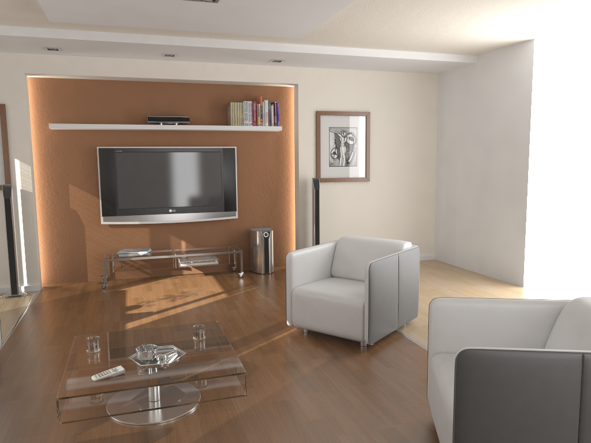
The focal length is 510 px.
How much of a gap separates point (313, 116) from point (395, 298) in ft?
10.2

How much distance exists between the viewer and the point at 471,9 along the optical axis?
417 cm

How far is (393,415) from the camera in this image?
2789 mm

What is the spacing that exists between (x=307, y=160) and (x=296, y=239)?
3.39 feet

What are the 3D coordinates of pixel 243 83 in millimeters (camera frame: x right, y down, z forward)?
(-628, -1661, 6151)

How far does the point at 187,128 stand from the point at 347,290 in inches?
120

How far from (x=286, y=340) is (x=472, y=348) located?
2167 millimetres

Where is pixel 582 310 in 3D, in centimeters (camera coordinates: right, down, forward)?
(134, 41, 239)

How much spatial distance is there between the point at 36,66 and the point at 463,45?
4.52 m

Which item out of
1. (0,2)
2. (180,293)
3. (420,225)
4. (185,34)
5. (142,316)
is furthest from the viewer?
(420,225)

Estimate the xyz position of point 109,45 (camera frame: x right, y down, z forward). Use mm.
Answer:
(-1811, -1715, 4994)

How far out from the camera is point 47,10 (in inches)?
150

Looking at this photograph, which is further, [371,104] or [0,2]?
[371,104]

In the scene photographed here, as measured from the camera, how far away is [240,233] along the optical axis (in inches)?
255

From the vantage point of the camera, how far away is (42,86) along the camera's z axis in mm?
5608

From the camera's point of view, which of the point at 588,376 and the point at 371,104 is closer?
the point at 588,376

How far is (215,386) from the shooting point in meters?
2.75

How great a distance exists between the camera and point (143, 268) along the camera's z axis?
229 inches

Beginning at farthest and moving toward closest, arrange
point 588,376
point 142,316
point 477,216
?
point 477,216 → point 142,316 → point 588,376

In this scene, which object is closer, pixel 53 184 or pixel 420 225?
pixel 53 184

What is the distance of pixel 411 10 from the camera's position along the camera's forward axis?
165 inches

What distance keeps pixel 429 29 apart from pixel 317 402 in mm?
3571

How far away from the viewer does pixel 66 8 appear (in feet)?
12.4
